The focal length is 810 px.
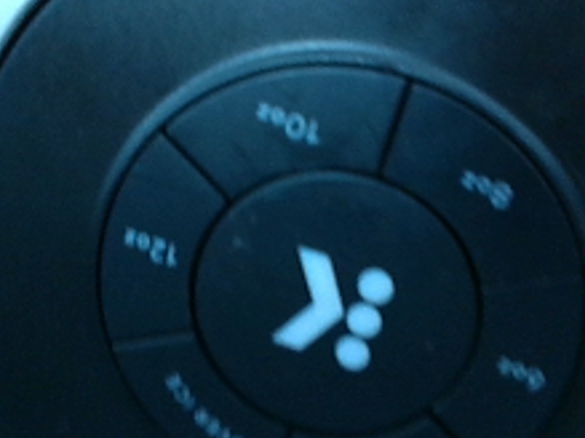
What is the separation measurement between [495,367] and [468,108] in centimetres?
3.6

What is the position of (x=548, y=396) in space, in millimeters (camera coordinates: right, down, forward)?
(35, 24, 111)

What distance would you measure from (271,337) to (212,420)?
0.017 metres

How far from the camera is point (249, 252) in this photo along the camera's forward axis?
0.361 ft

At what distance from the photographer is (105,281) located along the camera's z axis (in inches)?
4.53

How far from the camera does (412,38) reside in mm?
98

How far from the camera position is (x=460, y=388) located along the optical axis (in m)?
0.112

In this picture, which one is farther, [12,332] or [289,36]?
[12,332]

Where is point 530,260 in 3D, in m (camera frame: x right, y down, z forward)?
(0.030, 0.005, 0.105)

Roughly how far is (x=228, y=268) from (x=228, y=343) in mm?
11

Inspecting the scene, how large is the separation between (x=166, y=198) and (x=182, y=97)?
0.014 meters

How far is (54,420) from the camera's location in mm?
126

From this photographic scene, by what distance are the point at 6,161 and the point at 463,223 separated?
0.203 feet

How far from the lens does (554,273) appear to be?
0.105m

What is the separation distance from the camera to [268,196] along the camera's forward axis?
0.351 ft

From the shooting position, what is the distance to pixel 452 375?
112 mm

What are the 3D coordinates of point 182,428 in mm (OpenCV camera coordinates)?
(-16, 31, 121)

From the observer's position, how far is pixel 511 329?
10.8cm

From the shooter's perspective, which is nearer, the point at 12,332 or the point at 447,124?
the point at 447,124

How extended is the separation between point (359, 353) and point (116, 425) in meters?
0.039

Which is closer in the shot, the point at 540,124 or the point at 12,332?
the point at 540,124
